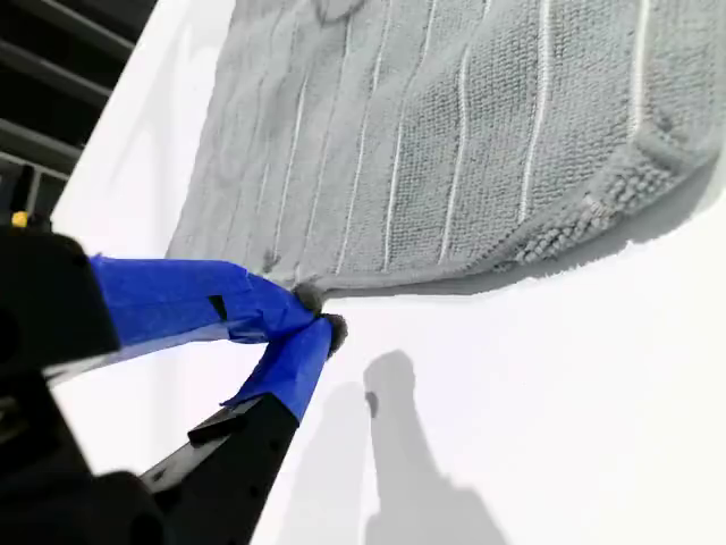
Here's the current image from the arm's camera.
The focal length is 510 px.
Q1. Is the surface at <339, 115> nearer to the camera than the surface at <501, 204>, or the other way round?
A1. surface at <501, 204>

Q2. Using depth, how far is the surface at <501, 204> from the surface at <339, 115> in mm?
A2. 101

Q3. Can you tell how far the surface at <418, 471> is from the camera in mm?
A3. 138

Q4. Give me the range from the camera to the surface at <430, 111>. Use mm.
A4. 160

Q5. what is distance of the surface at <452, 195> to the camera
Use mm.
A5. 147

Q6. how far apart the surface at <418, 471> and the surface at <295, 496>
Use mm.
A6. 56

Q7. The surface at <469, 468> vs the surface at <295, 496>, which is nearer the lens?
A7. surface at <469, 468>

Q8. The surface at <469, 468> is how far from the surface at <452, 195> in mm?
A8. 73

